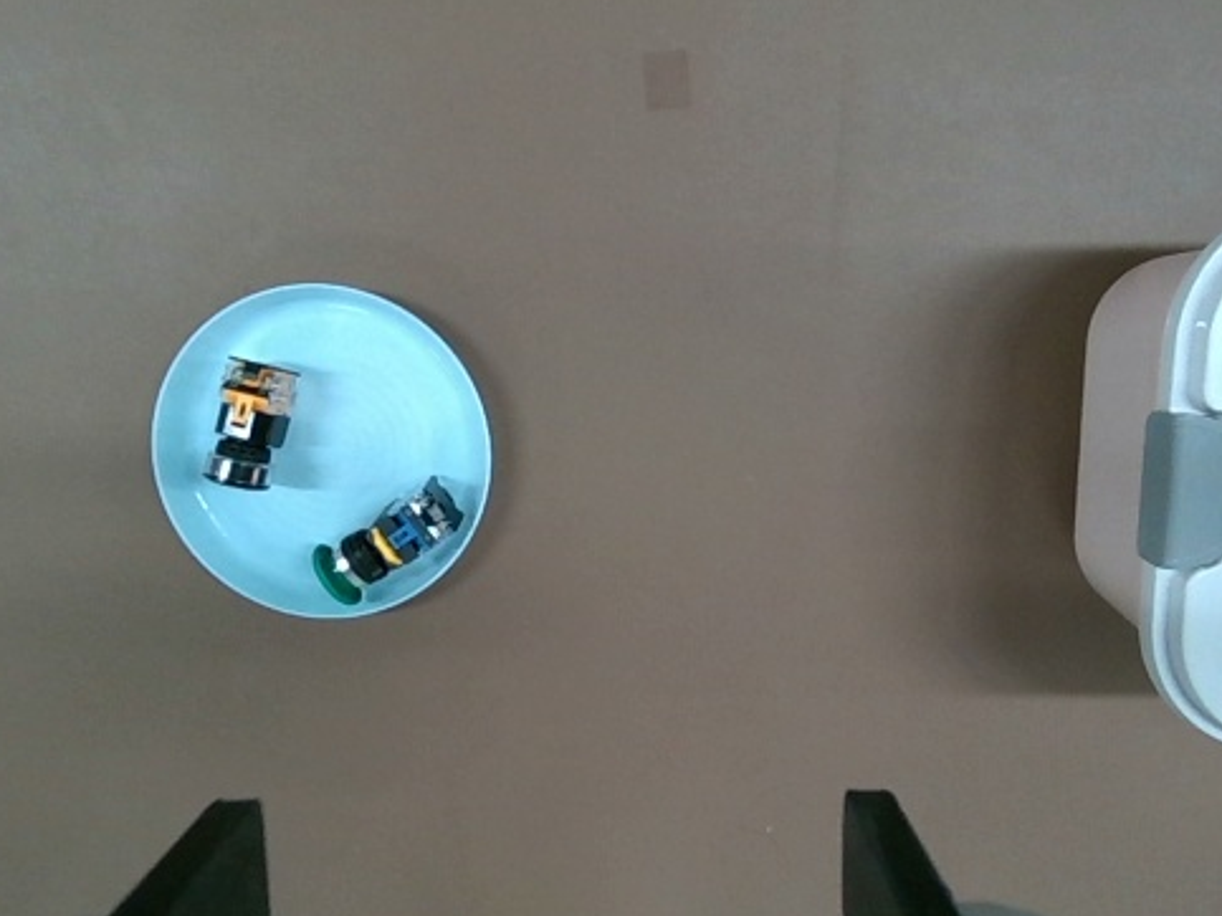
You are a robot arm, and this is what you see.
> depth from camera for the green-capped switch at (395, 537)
52.2 cm
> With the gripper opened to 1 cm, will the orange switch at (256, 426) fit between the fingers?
No
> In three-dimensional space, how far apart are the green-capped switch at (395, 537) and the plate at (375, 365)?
9.6 cm
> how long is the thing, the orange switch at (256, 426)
6.6 cm
